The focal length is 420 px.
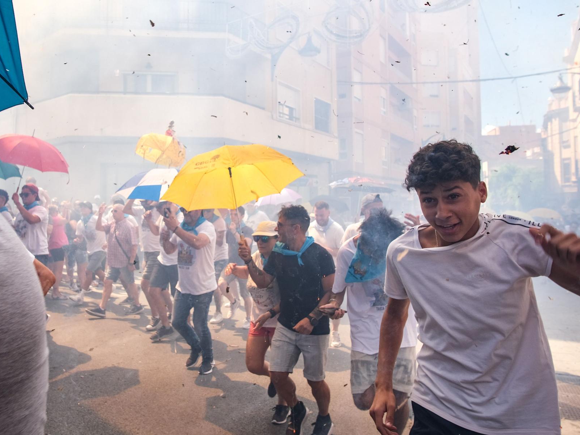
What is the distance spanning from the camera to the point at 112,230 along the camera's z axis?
6.45 metres

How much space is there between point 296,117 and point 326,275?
45.8 feet

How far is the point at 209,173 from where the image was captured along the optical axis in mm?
3268

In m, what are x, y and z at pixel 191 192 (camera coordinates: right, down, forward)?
(-0.75, -0.20, 3.24)

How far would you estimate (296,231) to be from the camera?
319 cm

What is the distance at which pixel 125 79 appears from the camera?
1425cm

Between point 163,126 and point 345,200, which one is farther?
point 345,200

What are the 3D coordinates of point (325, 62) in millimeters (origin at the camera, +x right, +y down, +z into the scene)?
(1347, -5757, 15424)

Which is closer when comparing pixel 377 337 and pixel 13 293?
pixel 13 293

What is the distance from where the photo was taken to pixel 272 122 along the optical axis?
1575 centimetres

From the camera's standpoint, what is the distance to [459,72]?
1029 cm

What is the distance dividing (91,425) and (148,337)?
2195 millimetres

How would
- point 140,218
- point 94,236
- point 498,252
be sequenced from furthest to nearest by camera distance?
point 140,218 → point 94,236 → point 498,252

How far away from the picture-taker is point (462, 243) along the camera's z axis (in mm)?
1491

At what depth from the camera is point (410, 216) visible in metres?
2.98

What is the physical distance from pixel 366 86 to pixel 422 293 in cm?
1970

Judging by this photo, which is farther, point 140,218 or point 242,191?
point 140,218

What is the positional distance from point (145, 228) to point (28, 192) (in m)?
1.58

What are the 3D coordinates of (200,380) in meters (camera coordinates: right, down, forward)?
(-0.85, 1.57, 4.04)

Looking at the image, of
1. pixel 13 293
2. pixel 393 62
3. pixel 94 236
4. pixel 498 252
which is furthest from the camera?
pixel 393 62

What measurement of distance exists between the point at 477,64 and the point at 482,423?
773 cm

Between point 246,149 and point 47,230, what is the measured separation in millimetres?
5879

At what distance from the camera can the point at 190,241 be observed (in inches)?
168
